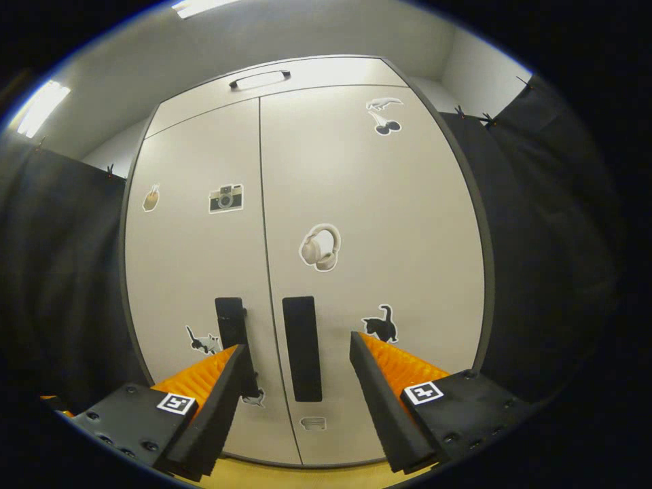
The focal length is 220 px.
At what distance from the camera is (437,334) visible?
0.692 feet

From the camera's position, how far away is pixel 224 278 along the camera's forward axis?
0.230m

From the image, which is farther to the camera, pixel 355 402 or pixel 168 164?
pixel 168 164

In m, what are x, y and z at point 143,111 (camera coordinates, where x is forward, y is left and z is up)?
(0.891, 1.321, 1.209)

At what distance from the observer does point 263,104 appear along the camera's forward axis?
0.271 meters

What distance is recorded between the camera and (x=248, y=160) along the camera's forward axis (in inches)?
9.94

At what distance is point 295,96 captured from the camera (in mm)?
270

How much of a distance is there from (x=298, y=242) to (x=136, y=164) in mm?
381

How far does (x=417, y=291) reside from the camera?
0.219 m

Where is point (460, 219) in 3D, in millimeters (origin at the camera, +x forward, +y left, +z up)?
(227, -165, 34)

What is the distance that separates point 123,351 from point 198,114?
0.551 metres

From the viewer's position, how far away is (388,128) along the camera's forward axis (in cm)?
25.1

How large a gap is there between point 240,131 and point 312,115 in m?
0.110

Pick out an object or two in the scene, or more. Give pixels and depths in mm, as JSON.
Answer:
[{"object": "shoe cabinet", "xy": [372, 225], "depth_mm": 232}]

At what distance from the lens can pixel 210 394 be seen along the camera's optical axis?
67 mm

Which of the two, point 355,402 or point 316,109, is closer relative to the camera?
point 355,402

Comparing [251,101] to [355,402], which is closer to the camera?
[355,402]

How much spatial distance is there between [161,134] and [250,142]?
229 millimetres
